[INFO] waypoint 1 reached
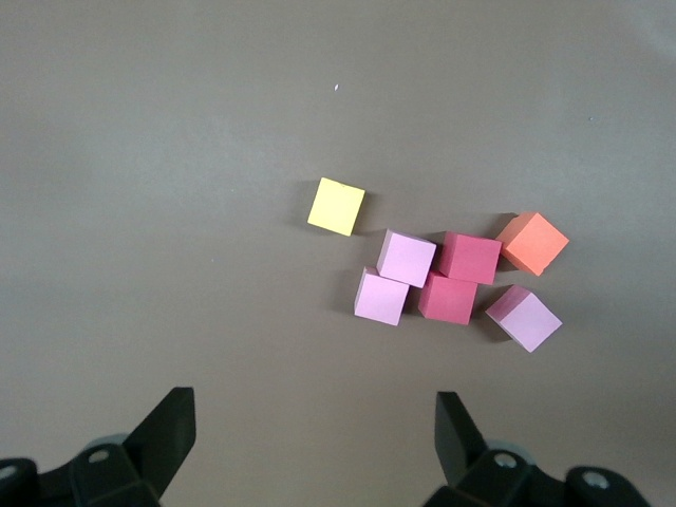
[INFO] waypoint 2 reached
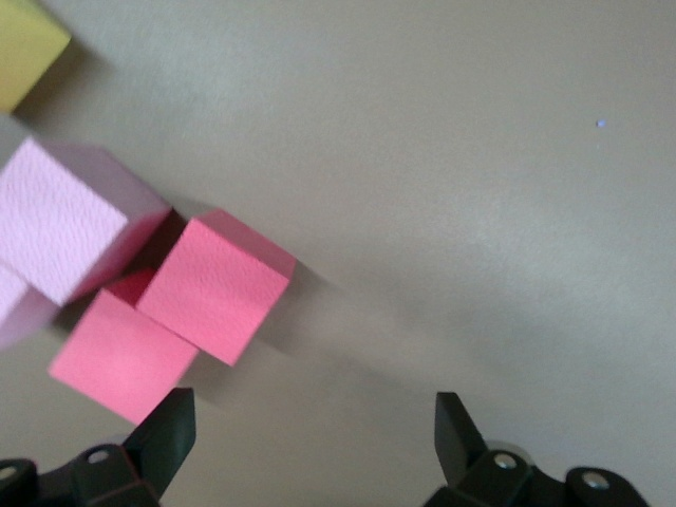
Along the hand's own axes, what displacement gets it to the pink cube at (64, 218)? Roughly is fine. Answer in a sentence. Move 13cm left, 8cm up and 5cm forward.
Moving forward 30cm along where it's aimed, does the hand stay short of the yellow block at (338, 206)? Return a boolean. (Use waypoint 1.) True
